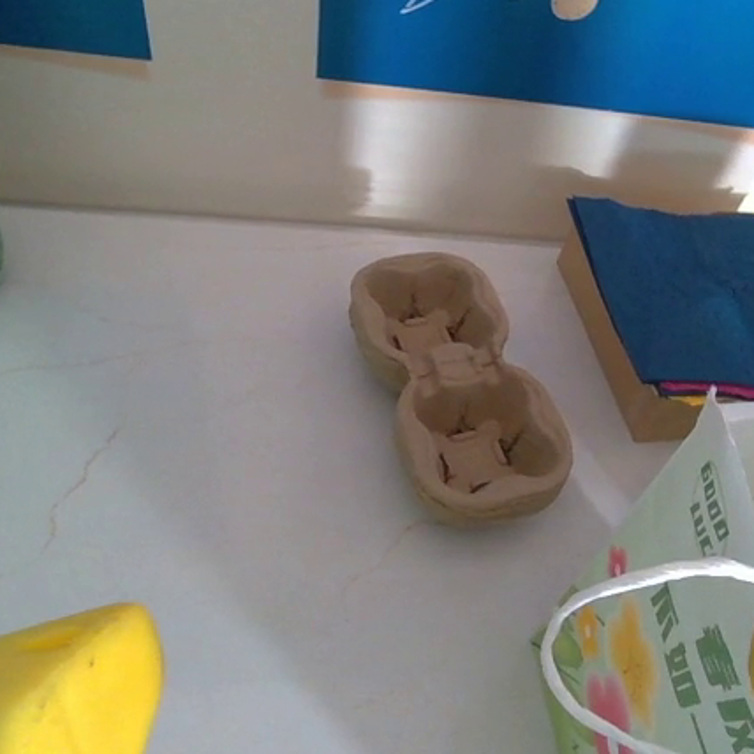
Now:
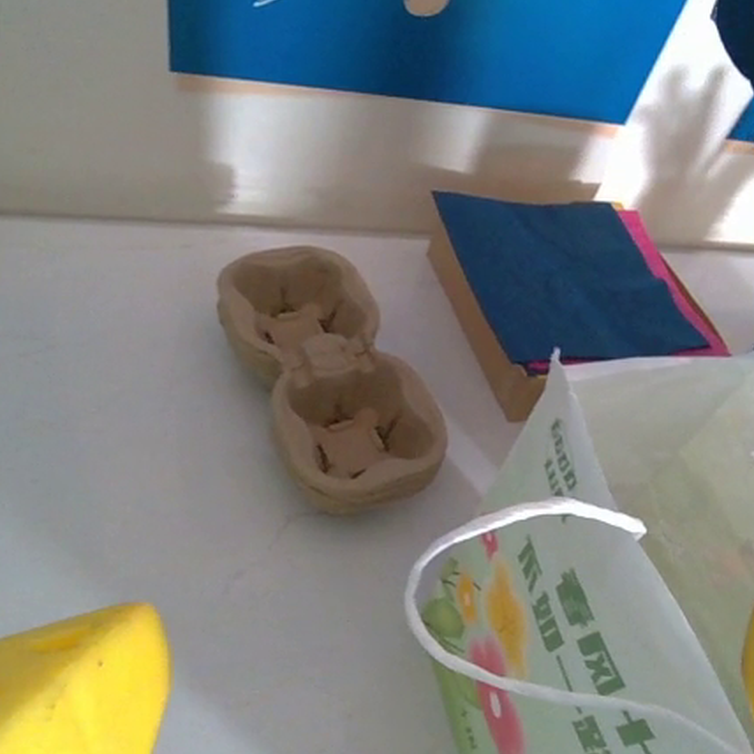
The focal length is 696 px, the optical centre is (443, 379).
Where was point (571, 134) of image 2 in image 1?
[718, 141]
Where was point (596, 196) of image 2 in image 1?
[741, 206]
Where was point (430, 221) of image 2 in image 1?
[563, 228]
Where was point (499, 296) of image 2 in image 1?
[633, 311]
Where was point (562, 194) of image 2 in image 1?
[704, 204]
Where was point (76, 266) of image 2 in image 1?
[220, 265]
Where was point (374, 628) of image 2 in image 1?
[486, 645]
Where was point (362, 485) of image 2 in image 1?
[483, 500]
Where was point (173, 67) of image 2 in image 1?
[320, 74]
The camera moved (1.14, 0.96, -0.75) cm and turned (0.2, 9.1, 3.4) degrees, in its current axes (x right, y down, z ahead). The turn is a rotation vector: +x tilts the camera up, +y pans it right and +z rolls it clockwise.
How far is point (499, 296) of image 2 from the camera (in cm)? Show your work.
In image 1: (633, 311)
Lens distortion: small
Corrected for the turn = (633, 311) rotated by (-0.2, -9.1, -3.4) degrees = (514, 308)
Parallax in x = 514 - 499 = 15 px
Pixels from centre = 514 - 443 = 71 px
Depth = (focal length * move right - pixels from centre * move ahead) / parallax = (696 * 1.14 - 71 * (-0.75)) / 15 = (793.44 - (-53.25)) / 15 = 846.69 / 15 = 56.4 cm
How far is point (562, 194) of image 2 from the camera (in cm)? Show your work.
In image 1: (704, 204)
Lens distortion: small
Corrected for the turn = (704, 204) rotated by (-0.2, -9.1, -3.4) degrees = (574, 203)
Parallax in x = 574 - 562 = 12 px
Pixels from centre = 574 - 443 = 131 px
Depth = (focal length * move right - pixels from centre * move ahead) / parallax = (696 * 1.14 - 131 * (-0.75)) / 12 = (793.44 - (-98.25)) / 12 = 891.69 / 12 = 74.3 cm
